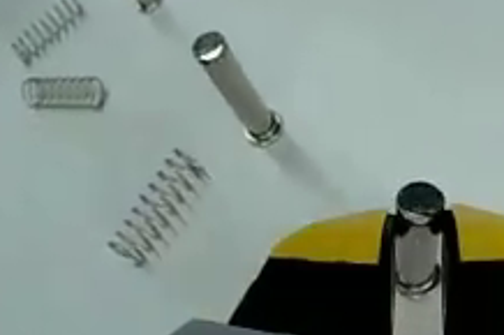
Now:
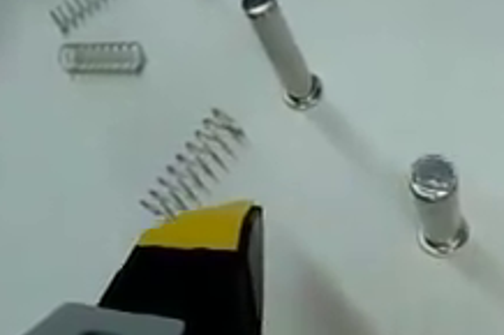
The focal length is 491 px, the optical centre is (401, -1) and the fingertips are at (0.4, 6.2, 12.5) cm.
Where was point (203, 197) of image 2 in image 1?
[170, 237]
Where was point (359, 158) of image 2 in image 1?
[321, 191]
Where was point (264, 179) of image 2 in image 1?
[229, 217]
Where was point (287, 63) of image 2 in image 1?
[245, 102]
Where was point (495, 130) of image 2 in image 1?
[460, 158]
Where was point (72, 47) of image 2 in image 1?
[35, 81]
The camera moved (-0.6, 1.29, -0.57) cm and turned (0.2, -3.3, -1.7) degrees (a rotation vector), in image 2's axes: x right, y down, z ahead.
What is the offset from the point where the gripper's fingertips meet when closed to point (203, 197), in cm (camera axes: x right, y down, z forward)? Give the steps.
In image 1: (170, 237)
Lens distortion: too large to triangulate
Depth by eye ≈ 16.8 cm
Right of the camera ≈ -7.7 cm
Down from the camera ≈ 7.7 cm
From the fingertips = (right, down, depth) − fingertips = (-7.7, 7.7, 16.8) − (0.4, 6.2, 12.5) = (-8.1, 1.5, 4.3) cm
Between the fingers? no
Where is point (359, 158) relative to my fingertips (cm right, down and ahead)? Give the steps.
In image 1: (321, 191)
Lens distortion: too large to triangulate
Depth by eye ≈ 17.5 cm
Right of the camera ≈ -1.5 cm
Down from the camera ≈ 5.9 cm
From the fingertips = (right, down, depth) − fingertips = (-1.5, 5.9, 17.5) − (0.4, 6.2, 12.5) = (-1.9, -0.3, 5.0) cm
Between the fingers? no
